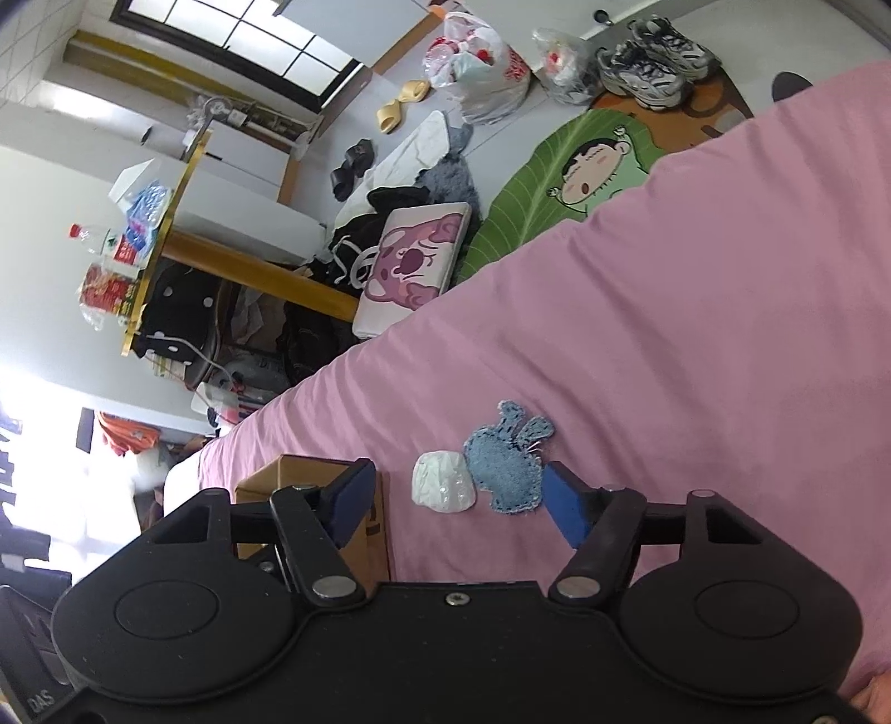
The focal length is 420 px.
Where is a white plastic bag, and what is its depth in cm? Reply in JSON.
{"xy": [471, 64], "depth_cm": 88.7}
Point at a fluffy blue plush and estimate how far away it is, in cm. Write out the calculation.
Position in the image: (502, 461)
Endpoints: (495, 510), (516, 402)
Apparent span = sqrt((516 - 495)^2 + (510 - 402)^2) = 110 px
True span ≈ 7.2 cm
Depth = focal length * true span / apparent span = 420 * 7.2 / 110 = 27.5 cm
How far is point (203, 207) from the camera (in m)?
1.273
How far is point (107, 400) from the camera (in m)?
1.184
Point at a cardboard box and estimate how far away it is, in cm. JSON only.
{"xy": [366, 556], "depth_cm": 30.7}
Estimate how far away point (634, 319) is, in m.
0.225
